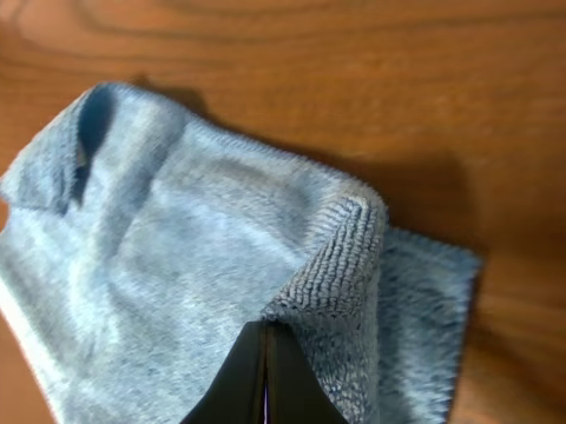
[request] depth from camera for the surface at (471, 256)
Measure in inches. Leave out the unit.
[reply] 4.2
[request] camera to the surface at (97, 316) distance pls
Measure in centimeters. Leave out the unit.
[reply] 16.9
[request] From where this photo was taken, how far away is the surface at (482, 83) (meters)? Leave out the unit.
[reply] 0.112
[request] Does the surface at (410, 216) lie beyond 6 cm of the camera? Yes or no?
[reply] yes
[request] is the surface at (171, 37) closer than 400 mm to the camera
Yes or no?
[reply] yes
